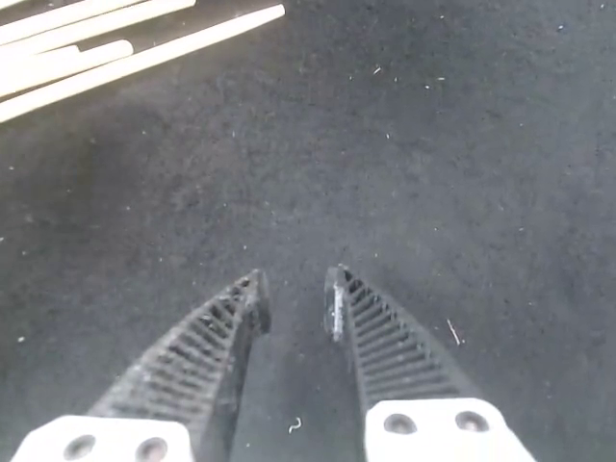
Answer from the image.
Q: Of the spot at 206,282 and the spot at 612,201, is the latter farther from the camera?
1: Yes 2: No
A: 1: Yes
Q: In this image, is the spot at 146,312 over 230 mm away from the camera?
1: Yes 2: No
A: 2: No
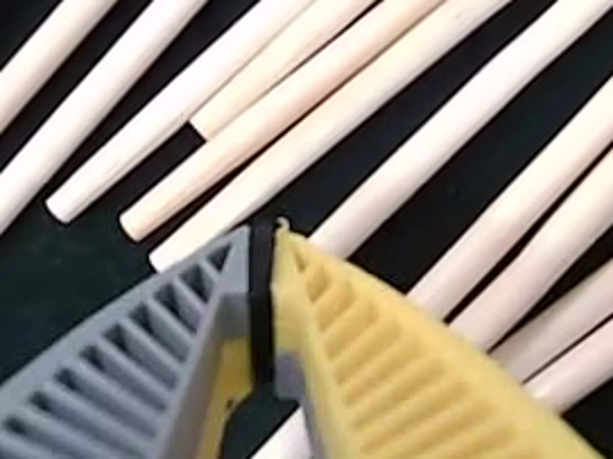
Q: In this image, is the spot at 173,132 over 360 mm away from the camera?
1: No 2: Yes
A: 1: No
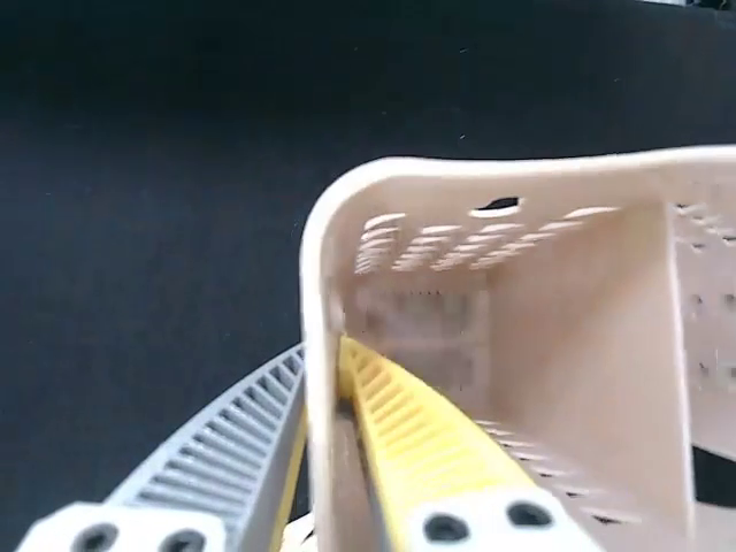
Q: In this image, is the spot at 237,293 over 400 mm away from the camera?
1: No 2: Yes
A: 1: No
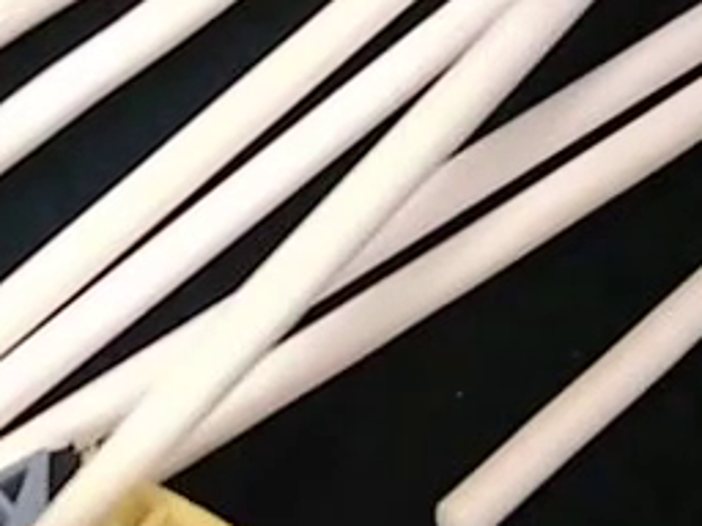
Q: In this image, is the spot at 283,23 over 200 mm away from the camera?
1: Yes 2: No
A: 2: No
